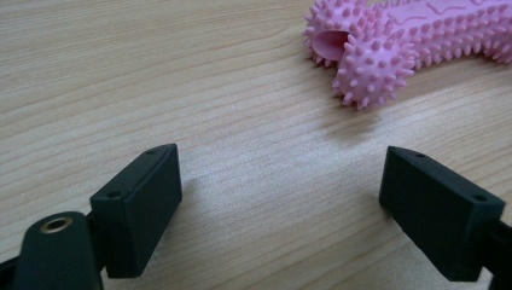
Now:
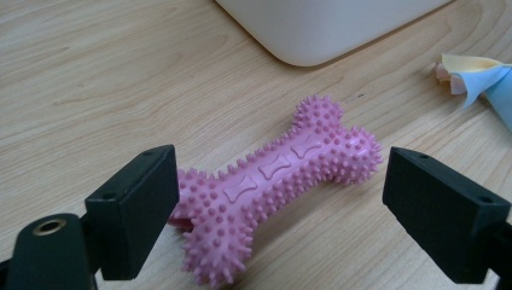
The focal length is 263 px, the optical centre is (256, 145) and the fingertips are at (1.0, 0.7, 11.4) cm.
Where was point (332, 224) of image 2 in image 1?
[483, 98]
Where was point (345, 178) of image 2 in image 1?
[508, 55]
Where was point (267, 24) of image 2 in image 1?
out of view
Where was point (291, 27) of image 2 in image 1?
out of view
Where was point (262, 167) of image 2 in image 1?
[432, 3]
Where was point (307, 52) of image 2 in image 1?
out of view
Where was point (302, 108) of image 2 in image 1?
out of view
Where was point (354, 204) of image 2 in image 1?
[510, 87]
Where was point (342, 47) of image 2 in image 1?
out of view
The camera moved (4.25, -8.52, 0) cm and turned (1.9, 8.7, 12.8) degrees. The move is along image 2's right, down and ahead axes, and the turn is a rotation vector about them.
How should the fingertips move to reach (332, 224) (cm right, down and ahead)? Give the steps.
Same point in image 1: (483, 98)
Lens distortion: small
Corrected for the turn = (483, 98) rotated by (-1.9, -8.7, -12.8) degrees = (407, 72)
Shift in y = 72 - 224 = -152 px
Pixels from centre = 72 - 145 = -73 px
Depth = (focal length · move down - pixels from centre · move ahead) / shift = (263 · (-8.52) - (-73) · 0) / (-152) = (-2240.76 - 0) / (-152) = -2240.76 / (-152) = 14.7 cm
Right of the camera = (x - centre x) · depth / focal length = (332 - 256) · 14.7 / 263 = 4.2 cm
Down from the camera = (y - centre y) · depth / focal length = (224 - 145) · 14.7 / 263 = 4.4 cm
Offset = (right, down, depth) - fingertips = (4.2, 4.4, 14.7) - (1.0, 0.7, 11.4) = (3.2, 3.7, 3.3) cm
Is that point where the fingertips would close? no
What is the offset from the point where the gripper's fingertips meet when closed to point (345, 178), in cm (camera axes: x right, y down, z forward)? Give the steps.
Same point in image 1: (508, 55)
Lens distortion: small
Corrected for the turn = (508, 55) rotated by (-1.9, -8.7, -12.8) degrees = (418, 31)
Shift in y = 31 - 178 = -147 px
Pixels from centre = 31 - 145 = -114 px
Depth = (focal length · move down - pixels from centre · move ahead) / shift = (263 · (-8.52) - (-114) · 0) / (-147) = (-2240.76 - 0) / (-147) = -2240.76 / (-147) = 15.2 cm
Right of the camera = (x - centre x) · depth / focal length = (345 - 256) · 15.2 / 263 = 5.1 cm
Down from the camera = (y - centre y) · depth / focal length = (178 - 145) · 15.2 / 263 = 1.9 cm
Offset = (right, down, depth) - fingertips = (5.1, 1.9, 15.2) - (1.0, 0.7, 11.4) = (4.1, 1.2, 3.8) cm
Is that point where the fingertips would close? no
